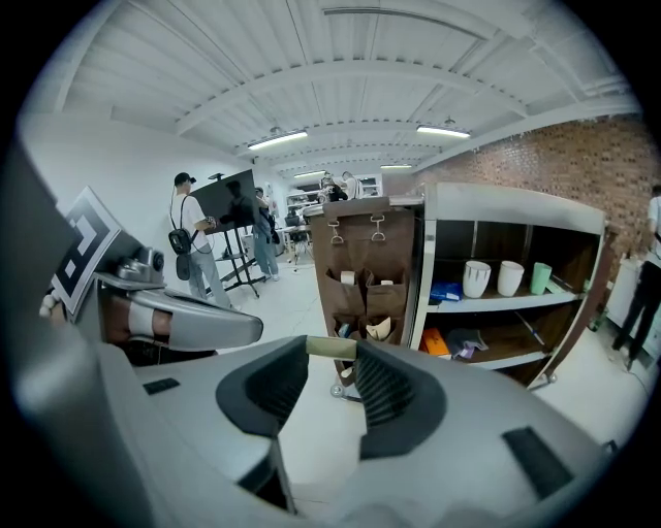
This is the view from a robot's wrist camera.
pockets pixel = (370,299)
depth reading for the spot at (404,266) (millimetres) = 376
lens-to-spot at (413,293) distance (millimetres) = 402
